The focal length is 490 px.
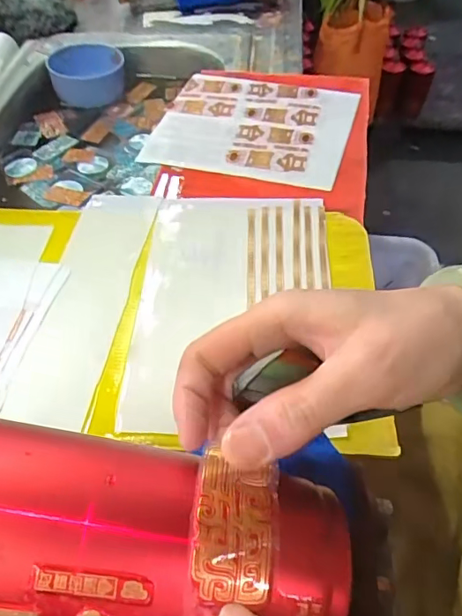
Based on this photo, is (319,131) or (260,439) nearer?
(260,439)

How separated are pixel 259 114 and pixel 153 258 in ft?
0.904

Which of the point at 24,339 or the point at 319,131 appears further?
the point at 319,131

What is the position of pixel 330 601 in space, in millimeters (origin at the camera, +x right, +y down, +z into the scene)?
(38, 113, 184)

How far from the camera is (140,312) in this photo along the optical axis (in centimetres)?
39.9

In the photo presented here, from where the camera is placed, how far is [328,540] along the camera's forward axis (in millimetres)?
198

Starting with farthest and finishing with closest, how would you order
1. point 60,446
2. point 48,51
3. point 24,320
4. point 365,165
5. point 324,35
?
point 324,35 > point 48,51 > point 365,165 > point 24,320 > point 60,446

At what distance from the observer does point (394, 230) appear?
1766mm

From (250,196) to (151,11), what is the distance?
1.835ft

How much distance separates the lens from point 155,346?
0.383 meters

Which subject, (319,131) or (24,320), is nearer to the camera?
(24,320)

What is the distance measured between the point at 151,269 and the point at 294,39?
51.7 centimetres

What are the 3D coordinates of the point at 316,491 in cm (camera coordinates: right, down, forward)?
(3.7, 8.0, 21.0)

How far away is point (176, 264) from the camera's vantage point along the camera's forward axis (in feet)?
1.435

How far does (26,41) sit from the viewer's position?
782mm

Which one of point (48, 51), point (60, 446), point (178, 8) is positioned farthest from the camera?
point (178, 8)

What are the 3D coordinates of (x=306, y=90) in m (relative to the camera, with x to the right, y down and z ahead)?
(0.095, -0.274, 0.649)

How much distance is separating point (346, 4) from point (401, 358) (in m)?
1.045

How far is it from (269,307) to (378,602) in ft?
0.553

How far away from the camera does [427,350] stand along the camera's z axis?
0.605 feet

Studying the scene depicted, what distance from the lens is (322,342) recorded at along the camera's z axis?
0.202m

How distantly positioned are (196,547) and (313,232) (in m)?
0.339

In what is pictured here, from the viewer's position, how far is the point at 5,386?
1.173ft
